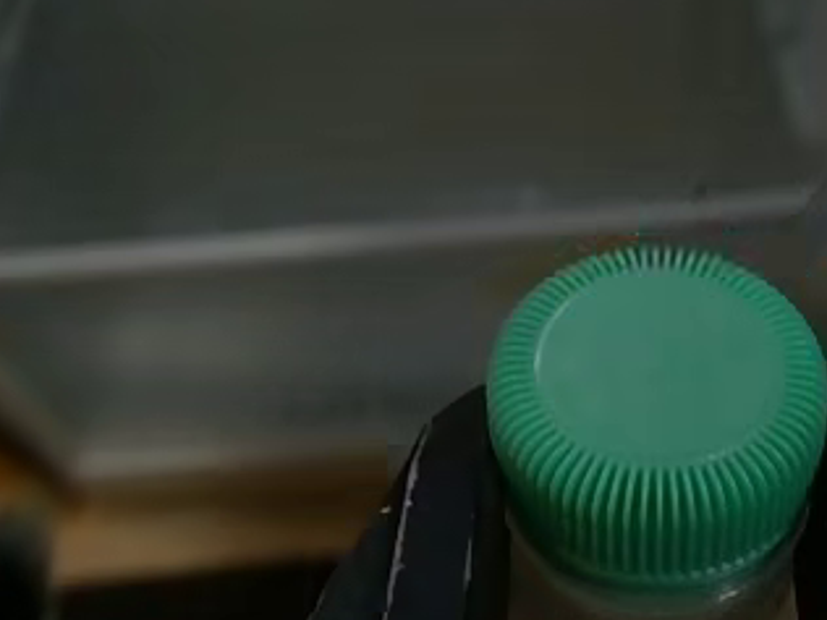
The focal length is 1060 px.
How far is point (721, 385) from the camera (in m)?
0.086
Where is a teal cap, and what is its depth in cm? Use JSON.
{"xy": [660, 417], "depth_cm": 8.4}
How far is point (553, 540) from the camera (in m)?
0.086
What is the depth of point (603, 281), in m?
0.097
